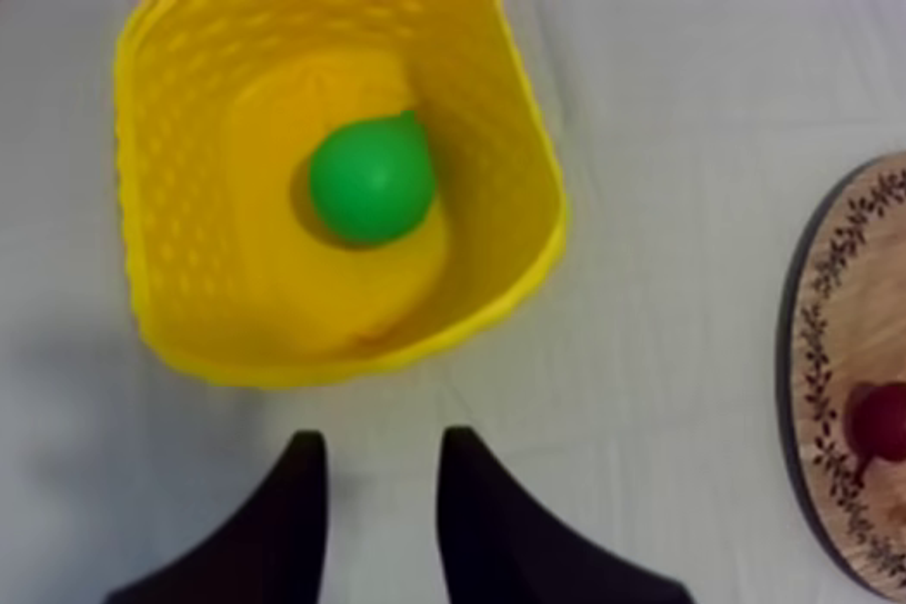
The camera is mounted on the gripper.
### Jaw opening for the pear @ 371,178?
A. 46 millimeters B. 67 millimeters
B

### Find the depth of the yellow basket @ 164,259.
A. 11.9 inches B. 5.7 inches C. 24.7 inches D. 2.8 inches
A

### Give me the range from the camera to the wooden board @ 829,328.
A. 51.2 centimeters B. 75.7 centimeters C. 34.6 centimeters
C

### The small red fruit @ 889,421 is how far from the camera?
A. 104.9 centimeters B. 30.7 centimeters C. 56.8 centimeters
B

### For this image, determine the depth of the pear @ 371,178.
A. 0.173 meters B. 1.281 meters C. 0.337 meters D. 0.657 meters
C

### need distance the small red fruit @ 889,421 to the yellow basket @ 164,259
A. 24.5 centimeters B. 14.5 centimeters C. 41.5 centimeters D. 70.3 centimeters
C

